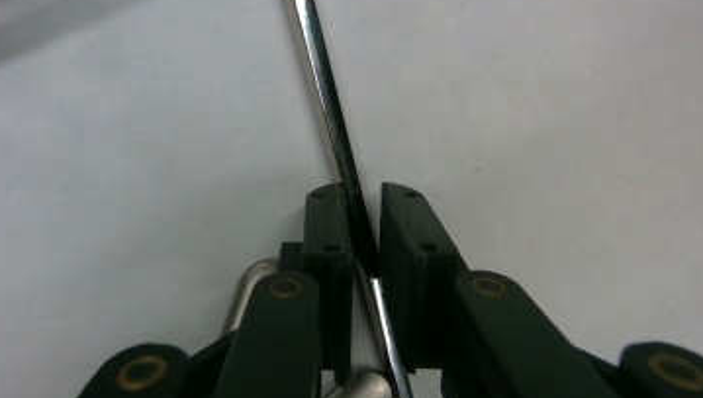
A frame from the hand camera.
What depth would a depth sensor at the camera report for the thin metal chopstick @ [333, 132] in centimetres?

~11.0 cm.

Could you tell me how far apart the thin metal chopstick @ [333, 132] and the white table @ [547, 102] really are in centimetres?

~6.2 cm.

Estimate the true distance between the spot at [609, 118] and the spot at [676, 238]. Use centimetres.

~4.2 cm.

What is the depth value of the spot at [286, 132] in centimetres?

~10.7 cm.

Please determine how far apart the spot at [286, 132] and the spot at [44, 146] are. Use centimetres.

~5.7 cm.

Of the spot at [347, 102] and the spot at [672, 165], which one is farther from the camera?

The spot at [672, 165].

